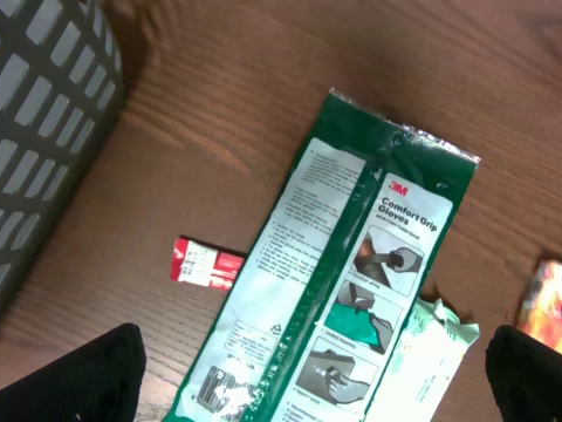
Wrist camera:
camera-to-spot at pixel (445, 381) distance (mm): 284
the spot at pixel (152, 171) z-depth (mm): 326
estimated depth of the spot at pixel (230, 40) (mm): 344
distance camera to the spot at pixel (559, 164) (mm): 339
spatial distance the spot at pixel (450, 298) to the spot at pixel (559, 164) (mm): 170
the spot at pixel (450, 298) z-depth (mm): 320
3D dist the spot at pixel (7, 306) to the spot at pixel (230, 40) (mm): 282
